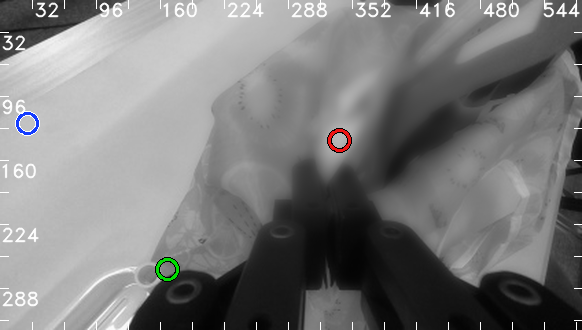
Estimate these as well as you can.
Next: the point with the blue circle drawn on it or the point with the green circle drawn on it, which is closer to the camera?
the point with the green circle drawn on it
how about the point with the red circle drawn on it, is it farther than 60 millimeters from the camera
yes
